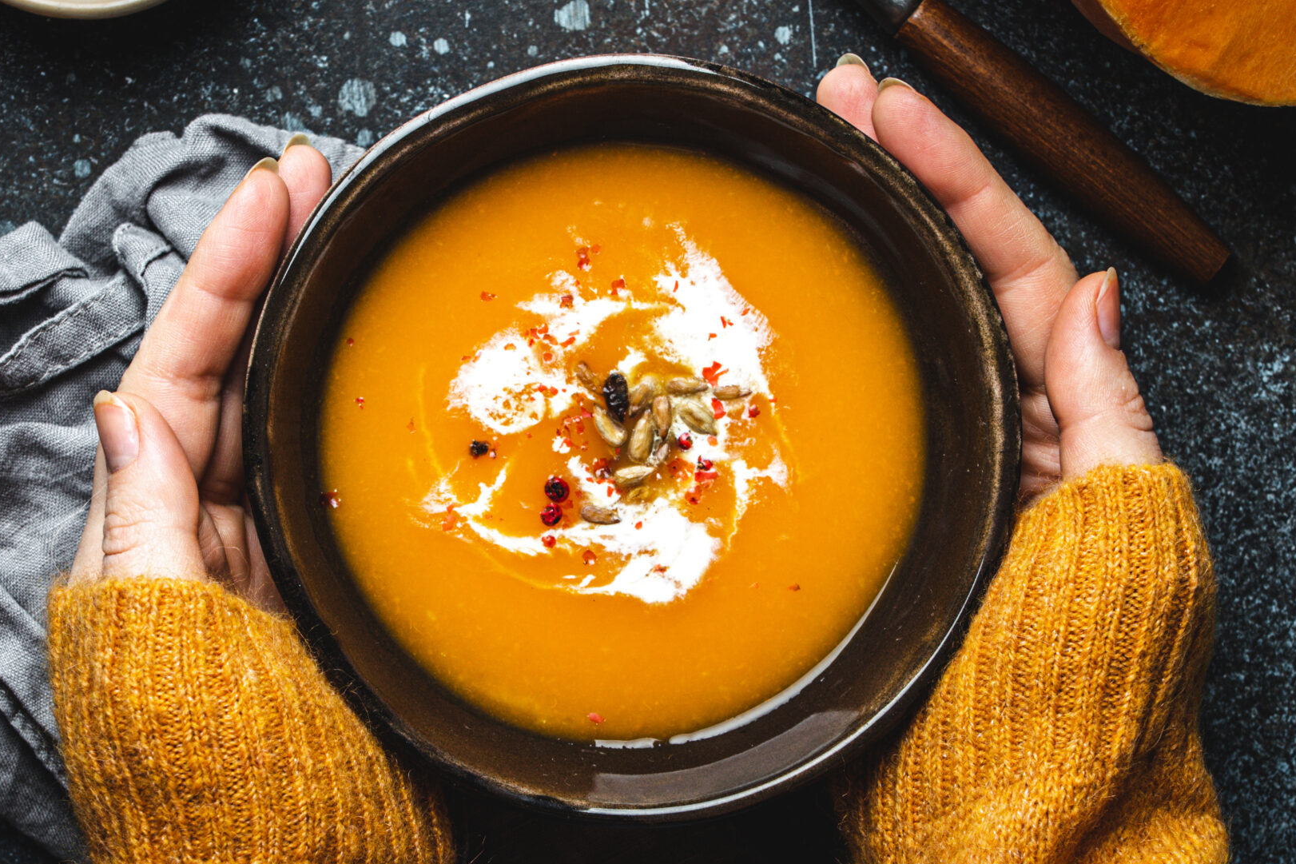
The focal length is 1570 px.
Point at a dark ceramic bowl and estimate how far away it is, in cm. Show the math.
Position in the image: (928, 316)
Opposite edges: (301, 241), (970, 616)
Apparent size = √((970 − 301)² + (616 − 241)²) = 767 px
Physical size ≈ 17.3 cm
Distance from the camera = focal length × physical size / apparent size = 1570 × 17.3 / 767 = 35.4 cm
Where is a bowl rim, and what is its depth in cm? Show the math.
Position in the image: (334, 649)
Opposite edges: (248, 379), (1009, 526)
Apparent size = √((1009 − 248)² + (526 − 379)²) = 775 px
Physical size ≈ 17.1 cm
Distance from the camera = focal length × physical size / apparent size = 1570 × 17.1 / 775 = 34.6 cm
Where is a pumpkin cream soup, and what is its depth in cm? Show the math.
Position in the image: (621, 442)
Opposite edges: (346, 561), (899, 320)
Apparent size = √((899 − 346)² + (561 − 320)²) = 603 px
Physical size ≈ 14.0 cm
Distance from the camera = focal length × physical size / apparent size = 1570 × 14.0 / 603 = 36.5 cm
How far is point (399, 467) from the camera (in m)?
0.365
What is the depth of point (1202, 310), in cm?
43.5
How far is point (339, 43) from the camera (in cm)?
43.4
